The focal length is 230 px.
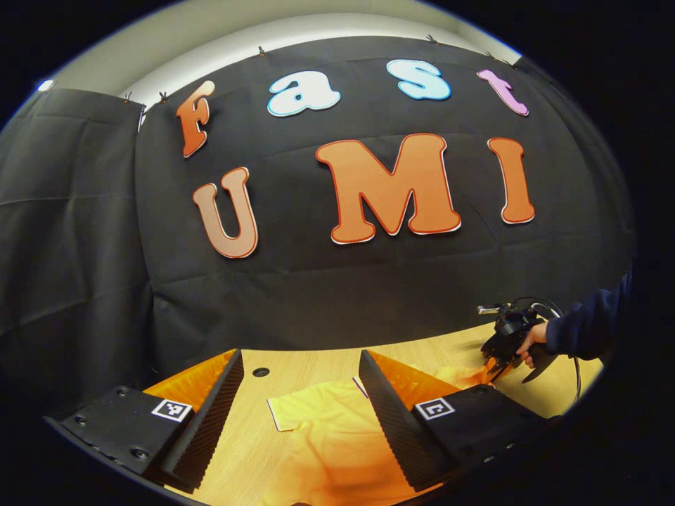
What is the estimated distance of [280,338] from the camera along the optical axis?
0.735m

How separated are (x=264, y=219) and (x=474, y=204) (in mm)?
657

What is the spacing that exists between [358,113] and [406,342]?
0.852 meters

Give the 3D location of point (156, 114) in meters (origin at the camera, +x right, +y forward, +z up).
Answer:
(-0.887, 0.657, 0.853)

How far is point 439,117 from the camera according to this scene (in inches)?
20.89

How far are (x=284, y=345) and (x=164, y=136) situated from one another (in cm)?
117.1

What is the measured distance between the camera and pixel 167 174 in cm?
67.8

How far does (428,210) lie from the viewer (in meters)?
0.606

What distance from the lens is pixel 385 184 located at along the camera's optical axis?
607 millimetres

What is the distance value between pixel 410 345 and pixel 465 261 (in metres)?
0.341

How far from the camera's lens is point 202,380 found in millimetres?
89

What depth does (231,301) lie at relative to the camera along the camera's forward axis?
722 millimetres

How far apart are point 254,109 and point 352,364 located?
103.4 cm

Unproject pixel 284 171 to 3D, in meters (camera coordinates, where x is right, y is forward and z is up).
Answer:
(-0.154, 0.633, 0.284)

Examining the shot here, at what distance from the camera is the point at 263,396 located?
48.2cm

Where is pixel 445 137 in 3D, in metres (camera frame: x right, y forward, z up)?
(0.351, 0.548, 0.396)

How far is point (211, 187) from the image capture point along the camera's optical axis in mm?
665

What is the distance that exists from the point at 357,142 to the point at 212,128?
547 millimetres
